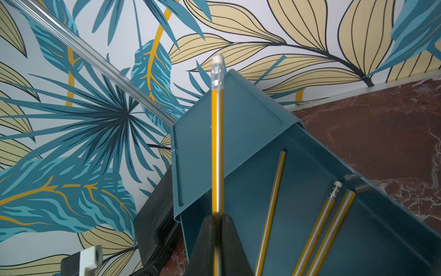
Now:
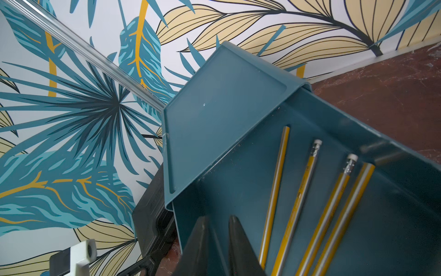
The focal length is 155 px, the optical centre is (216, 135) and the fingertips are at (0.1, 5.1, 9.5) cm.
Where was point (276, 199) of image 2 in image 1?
[272, 215]
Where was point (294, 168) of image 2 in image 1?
[289, 188]
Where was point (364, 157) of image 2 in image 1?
[347, 184]
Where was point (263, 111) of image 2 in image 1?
[263, 141]
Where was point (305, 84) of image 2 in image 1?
[298, 122]
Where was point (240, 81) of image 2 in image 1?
[244, 110]
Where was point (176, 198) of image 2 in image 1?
[184, 211]
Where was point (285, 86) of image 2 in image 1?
[282, 122]
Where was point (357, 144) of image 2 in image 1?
[341, 173]
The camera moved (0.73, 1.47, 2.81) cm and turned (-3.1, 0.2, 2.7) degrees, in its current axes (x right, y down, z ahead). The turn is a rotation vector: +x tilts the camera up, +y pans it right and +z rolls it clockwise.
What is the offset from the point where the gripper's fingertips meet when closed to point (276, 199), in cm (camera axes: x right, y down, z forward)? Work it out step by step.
Same point in image 1: (272, 215)
Lens distortion: small
Without the rotation = (272, 215) rotated by (3.1, -0.2, -2.7) degrees = (273, 202)
Disparity in x = 273 - 276 = -3 px, too small to triangulate
Estimated depth ≈ 17.2 cm
Right of the camera ≈ 6.7 cm
Down from the camera ≈ 6.6 cm
Offset = (right, down, depth) - fingertips = (6.7, 6.6, 17.2) - (0.1, 5.1, 9.5) = (6.6, 1.5, 7.7) cm
Would closing now pinch that exact spot? no
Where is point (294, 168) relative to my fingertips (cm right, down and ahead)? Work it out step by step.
Same point in image 1: (289, 188)
Lens distortion: small
Without the rotation = (289, 188) rotated by (3.1, -0.2, -2.7) degrees = (289, 175)
Disparity in y = 175 - 168 = 7 px, too small to triangulate
Estimated depth ≈ 17.4 cm
Right of the camera ≈ 8.8 cm
Down from the camera ≈ 3.4 cm
Offset = (right, down, depth) - fingertips = (8.8, 3.4, 17.4) - (0.1, 5.1, 9.5) = (8.7, -1.7, 7.9) cm
Would closing now pinch that exact spot? no
